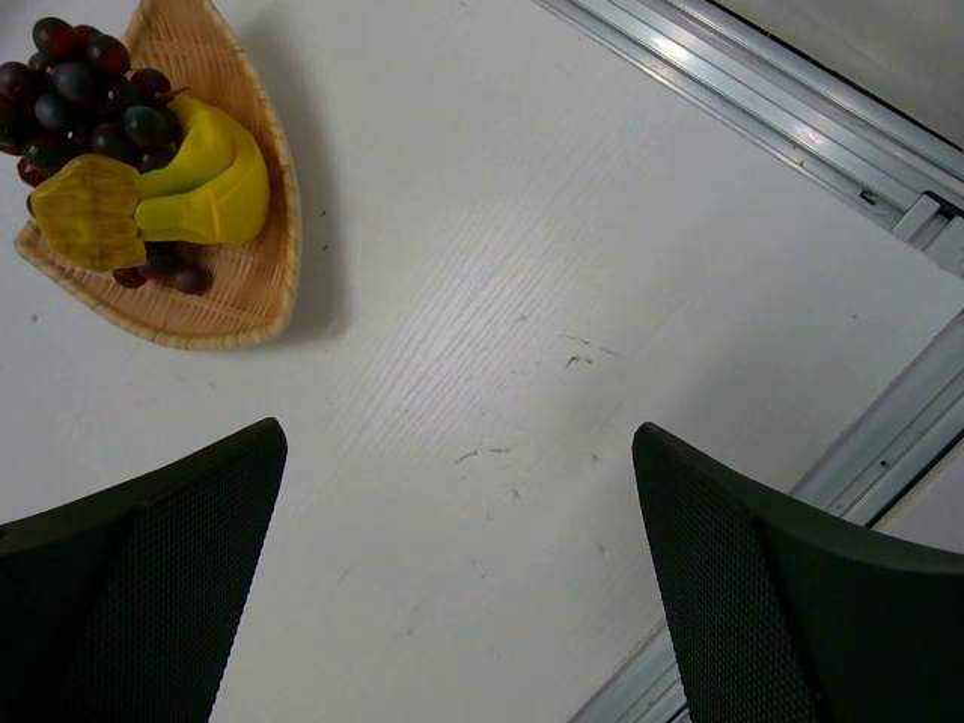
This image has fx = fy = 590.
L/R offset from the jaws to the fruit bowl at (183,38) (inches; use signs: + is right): -7
